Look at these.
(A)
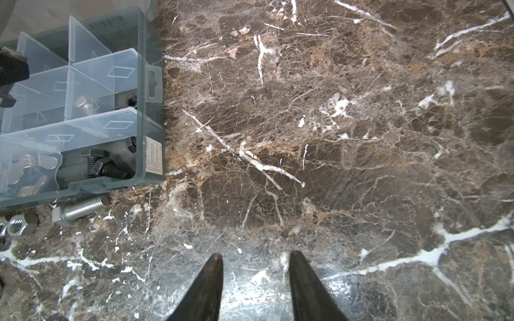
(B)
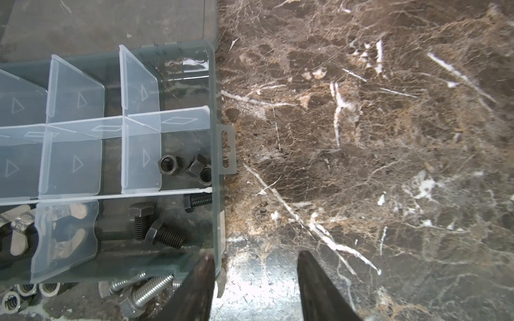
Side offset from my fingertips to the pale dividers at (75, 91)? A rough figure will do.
Left by 184 millimeters.

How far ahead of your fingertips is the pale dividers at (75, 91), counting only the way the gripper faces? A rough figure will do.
~135 millimeters.

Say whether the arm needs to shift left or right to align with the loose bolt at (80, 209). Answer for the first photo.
Left.

